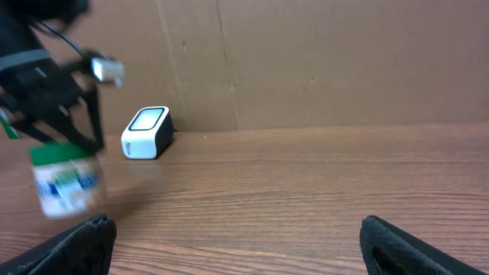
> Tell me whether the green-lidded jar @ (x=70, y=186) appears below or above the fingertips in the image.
In the image, the green-lidded jar @ (x=70, y=186) is above the fingertips.
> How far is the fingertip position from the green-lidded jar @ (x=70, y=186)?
It measures 25.7 centimeters.
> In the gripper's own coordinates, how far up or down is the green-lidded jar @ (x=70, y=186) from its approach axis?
Move 9.0 centimeters down.
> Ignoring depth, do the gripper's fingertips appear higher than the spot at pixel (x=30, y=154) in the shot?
No.
